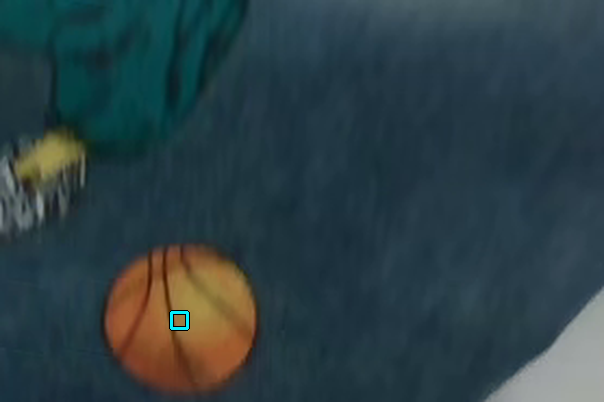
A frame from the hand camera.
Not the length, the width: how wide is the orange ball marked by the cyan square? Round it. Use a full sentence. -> The orange ball marked by the cyan square has a width of 0.03 m.
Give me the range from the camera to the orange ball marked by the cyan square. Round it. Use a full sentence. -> The orange ball marked by the cyan square appears at a camera distance of 0.25 m.
